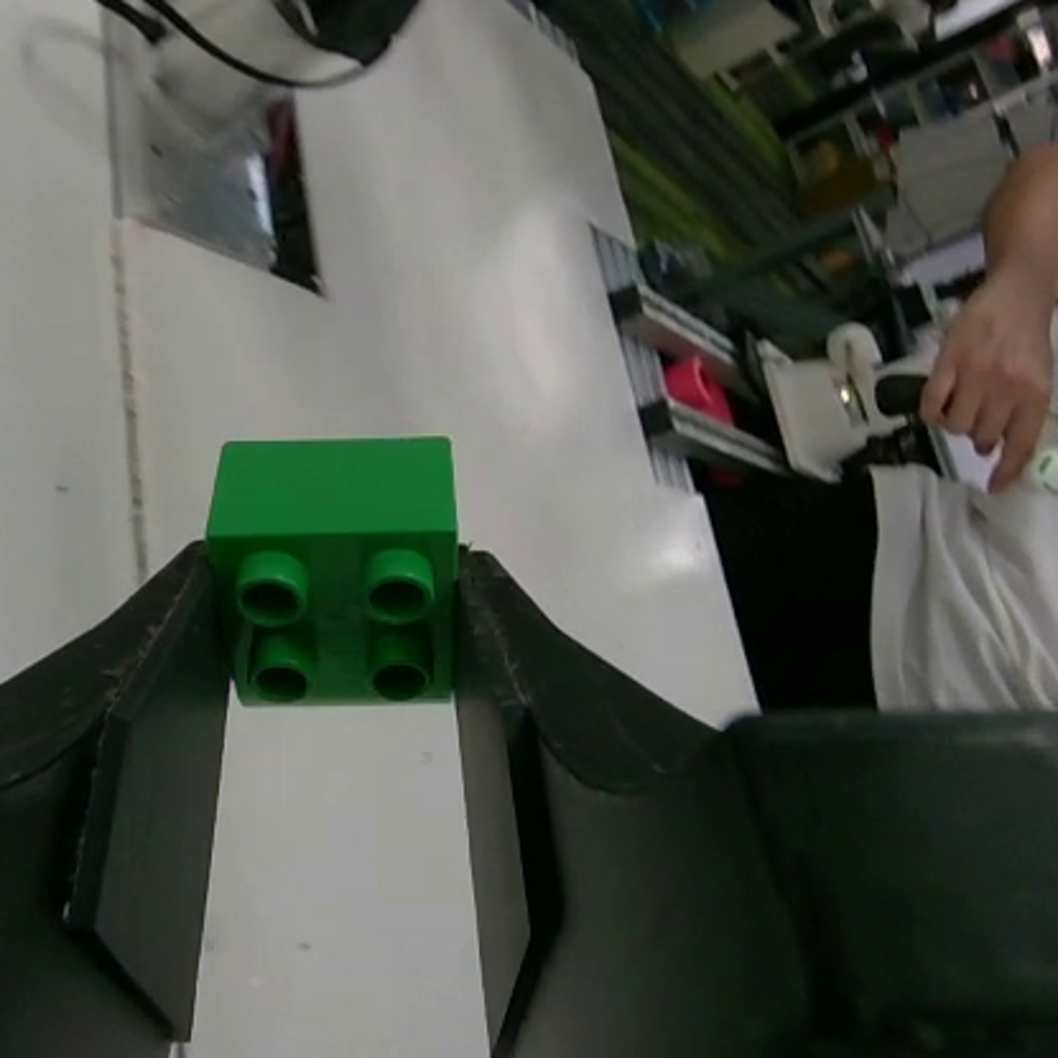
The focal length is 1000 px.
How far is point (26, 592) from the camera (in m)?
0.340
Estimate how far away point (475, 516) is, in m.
0.570
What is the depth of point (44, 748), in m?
0.076
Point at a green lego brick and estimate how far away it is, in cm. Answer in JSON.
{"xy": [330, 534], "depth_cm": 12.5}
